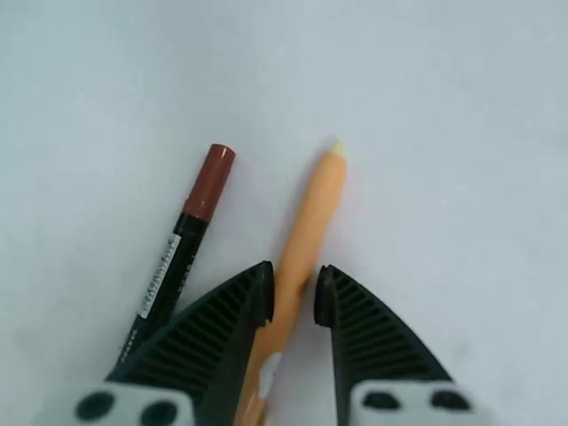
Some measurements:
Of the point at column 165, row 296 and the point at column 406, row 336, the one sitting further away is the point at column 165, row 296.
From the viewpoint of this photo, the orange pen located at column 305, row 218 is 14 cm away.
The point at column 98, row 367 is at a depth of 14 cm.
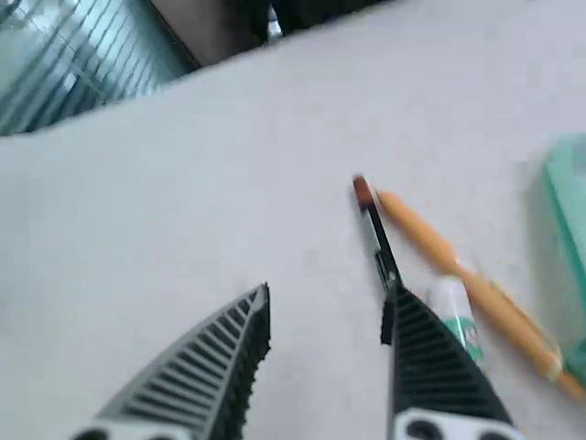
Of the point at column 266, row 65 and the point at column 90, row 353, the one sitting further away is the point at column 266, row 65.
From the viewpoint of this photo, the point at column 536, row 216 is 22 cm away.
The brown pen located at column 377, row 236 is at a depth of 23 cm.
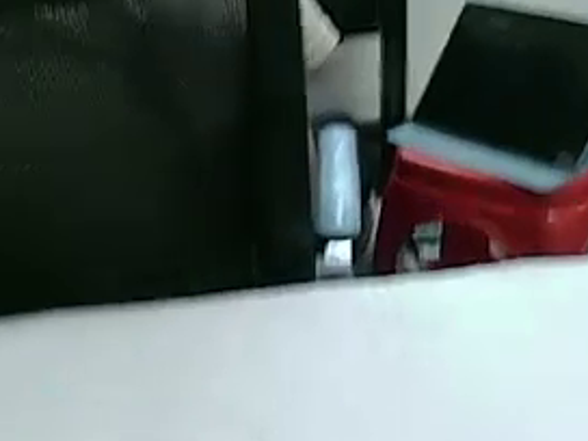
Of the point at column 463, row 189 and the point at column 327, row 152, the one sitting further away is the point at column 463, row 189.
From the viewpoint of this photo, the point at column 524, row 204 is 129 cm away.
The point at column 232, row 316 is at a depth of 49 cm.
